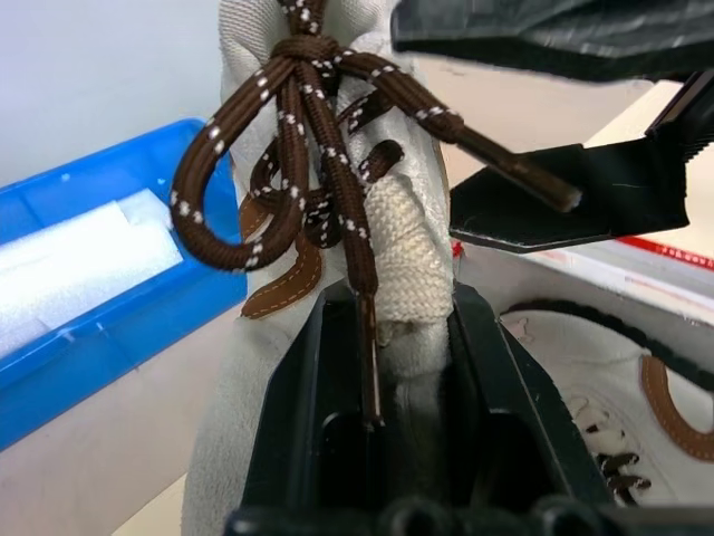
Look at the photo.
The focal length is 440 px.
Camera distance of the spot at x=330, y=307? Measure in inches.
2.9 inches
Depth to the spot at x=325, y=116, please. Measure in inches.
3.1 inches
How far does the spot at x=357, y=46 sit from the spot at x=386, y=242? Measure in inches.
1.6 inches
Based on this photo, what's the distance between the spot at x=94, y=419 and the spot at x=292, y=145? Measure in inches.
10.7 inches
What depth would a depth sensor at the camera report for the spot at x=357, y=46? Measure in inches.
3.3 inches
